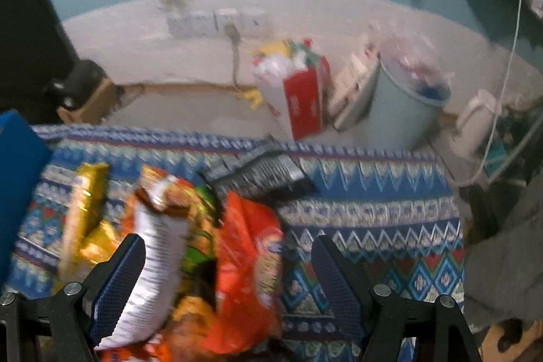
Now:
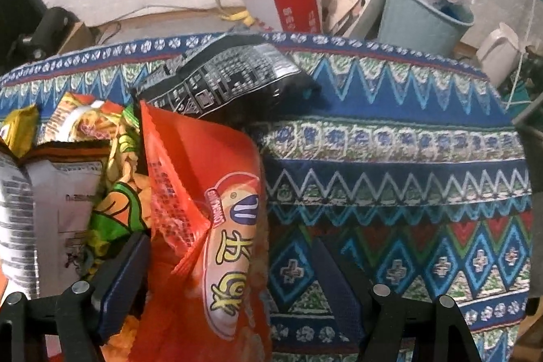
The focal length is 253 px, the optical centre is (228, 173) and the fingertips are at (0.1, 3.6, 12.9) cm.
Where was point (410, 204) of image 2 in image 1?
[368, 249]
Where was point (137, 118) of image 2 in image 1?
[211, 195]
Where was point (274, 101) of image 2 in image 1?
[288, 191]
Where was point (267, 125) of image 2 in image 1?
[281, 203]
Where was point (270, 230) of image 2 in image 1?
[282, 263]
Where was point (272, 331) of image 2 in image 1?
[283, 325]
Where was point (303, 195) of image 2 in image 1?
[301, 244]
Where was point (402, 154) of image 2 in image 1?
[364, 220]
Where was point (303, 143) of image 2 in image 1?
[303, 214]
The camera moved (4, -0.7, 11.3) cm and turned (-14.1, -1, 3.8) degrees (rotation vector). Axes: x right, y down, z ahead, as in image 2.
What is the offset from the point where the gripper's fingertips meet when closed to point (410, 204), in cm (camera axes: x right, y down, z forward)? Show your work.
Match in image 1: (368, 249)
Lens distortion: too large to triangulate
Depth by eye ≈ 13.6 cm
Right of the camera ≈ 12.1 cm
Down from the camera ≈ 2.1 cm
From the fingertips = (right, down, depth) - fingertips = (12.1, 2.1, 13.6) - (0.1, 3.6, 12.9) = (12.0, -1.5, 0.7) cm
If I closed now, would that point be between the fingertips? no
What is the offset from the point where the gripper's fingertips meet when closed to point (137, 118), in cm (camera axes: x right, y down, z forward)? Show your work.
Match in image 1: (211, 195)
Lens distortion: small
With the camera's turn undone = (211, 195) rotated by (14.1, 1, -3.8) degrees = (215, 133)
Shift in x = 215 - 137 = 78 px
Pixels from centre = 215 - 228 = -13 px
Depth = (focal length · move right - pixels from centre · move ahead) / shift = (253 · 4 - (-13) · 11.3) / 78 = (1012 - (-146.9)) / 78 = 1158.9 / 78 = 14.9 cm
Right of the camera ≈ -5.7 cm
Down from the camera ≈ -3.5 cm
From the fingertips = (right, down, depth) - fingertips = (-5.7, -3.5, 14.9) - (0.1, 3.6, 12.9) = (-5.8, -7.1, 2.0) cm
If I closed now, would that point be between the fingertips? no
